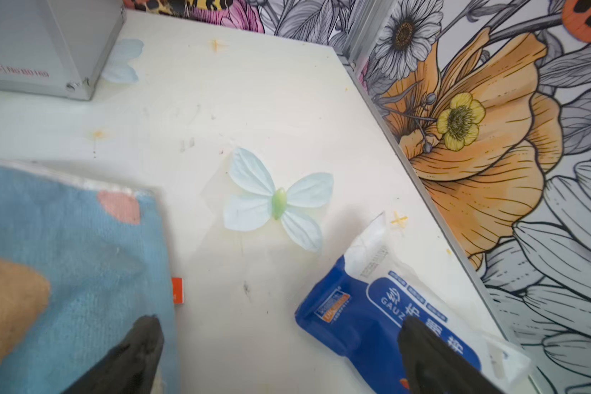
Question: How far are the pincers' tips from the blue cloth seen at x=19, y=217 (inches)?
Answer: 6.3

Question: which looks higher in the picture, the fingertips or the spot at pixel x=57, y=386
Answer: the fingertips

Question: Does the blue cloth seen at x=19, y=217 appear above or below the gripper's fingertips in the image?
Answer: above

